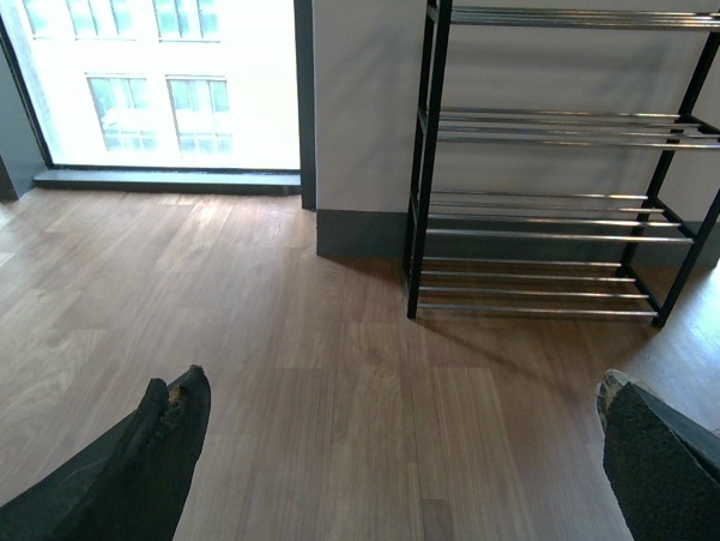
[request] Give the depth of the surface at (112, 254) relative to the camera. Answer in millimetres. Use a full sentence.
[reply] The depth of the surface at (112, 254) is 1127 mm.
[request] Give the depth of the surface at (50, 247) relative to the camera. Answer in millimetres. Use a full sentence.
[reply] The depth of the surface at (50, 247) is 1155 mm.
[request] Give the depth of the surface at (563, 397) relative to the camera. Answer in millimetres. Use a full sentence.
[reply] The depth of the surface at (563, 397) is 749 mm.
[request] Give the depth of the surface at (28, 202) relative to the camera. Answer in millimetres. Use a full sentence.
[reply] The depth of the surface at (28, 202) is 1400 mm.
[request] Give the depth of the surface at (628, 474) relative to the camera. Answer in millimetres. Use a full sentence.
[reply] The depth of the surface at (628, 474) is 86 mm.
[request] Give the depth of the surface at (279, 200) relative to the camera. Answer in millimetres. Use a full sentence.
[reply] The depth of the surface at (279, 200) is 1420 mm.
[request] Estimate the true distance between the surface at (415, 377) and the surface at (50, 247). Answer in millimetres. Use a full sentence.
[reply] The vector from the surface at (415, 377) to the surface at (50, 247) has a length of 953 mm.
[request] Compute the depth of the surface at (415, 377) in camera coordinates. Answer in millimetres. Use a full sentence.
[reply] The distance between the camera and the surface at (415, 377) comes out to 781 mm.
